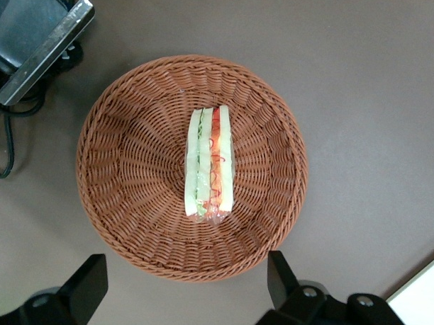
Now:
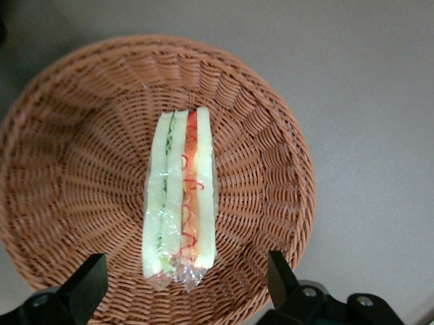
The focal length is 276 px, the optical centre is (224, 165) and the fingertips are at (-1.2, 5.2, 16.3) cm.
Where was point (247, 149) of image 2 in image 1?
[257, 136]
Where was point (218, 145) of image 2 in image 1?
[235, 133]
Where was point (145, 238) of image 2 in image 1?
[187, 192]
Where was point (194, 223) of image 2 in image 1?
[218, 182]
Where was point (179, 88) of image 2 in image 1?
[206, 91]
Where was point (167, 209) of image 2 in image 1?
[200, 173]
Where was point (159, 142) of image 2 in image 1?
[193, 130]
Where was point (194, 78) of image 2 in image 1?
[217, 84]
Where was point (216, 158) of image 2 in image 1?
[234, 143]
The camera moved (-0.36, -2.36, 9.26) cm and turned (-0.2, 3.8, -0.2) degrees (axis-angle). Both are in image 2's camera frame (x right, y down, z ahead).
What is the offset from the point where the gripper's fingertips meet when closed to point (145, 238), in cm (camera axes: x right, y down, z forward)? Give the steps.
Same point in image 1: (187, 192)
Lens distortion: small
Without the rotation = (187, 192) rotated by (0.2, -3.8, 0.2) degrees = (168, 191)
Shift in y = 191 - 238 = -47 px
Pixels from centre = 191 - 165 = 26 px
Depth = (focal length * move down - pixels from centre * move ahead) / shift = (276 * (-2.36) - 26 * 9.26) / (-47) = (-651.36 - 240.76) / (-47) = -892.12 / (-47) = 19.0 cm
Right of the camera = (x - centre x) * depth / focal length = (145 - 224) * 19.0 / 276 = -5.4 cm
Down from the camera = (y - centre y) * depth / focal length = (238 - 165) * 19.0 / 276 = 5.0 cm
From the fingertips = (right, down, depth) - fingertips = (-5.4, 5.0, 19.0) - (-1.2, 5.2, 16.3) = (-4.2, -0.2, 2.7) cm
Between the fingers? no
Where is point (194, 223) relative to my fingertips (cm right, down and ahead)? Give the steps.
Same point in image 1: (218, 182)
Lens distortion: small
Without the rotation = (218, 182) rotated by (0.2, -3.8, 0.2) degrees = (200, 181)
Shift in y = 181 - 223 = -42 px
Pixels from centre = 181 - 165 = 16 px
Depth = (focal length * move down - pixels from centre * move ahead) / shift = (276 * (-2.36) - 16 * 9.26) / (-42) = (-651.36 - 148.16) / (-42) = -799.52 / (-42) = 19.0 cm
Right of the camera = (x - centre x) * depth / focal length = (194 - 224) * 19.0 / 276 = -2.1 cm
Down from the camera = (y - centre y) * depth / focal length = (223 - 165) * 19.0 / 276 = 4.0 cm
From the fingertips = (right, down, depth) - fingertips = (-2.1, 4.0, 19.0) - (-1.2, 5.2, 16.3) = (-0.9, -1.2, 2.7) cm
Between the fingers? no
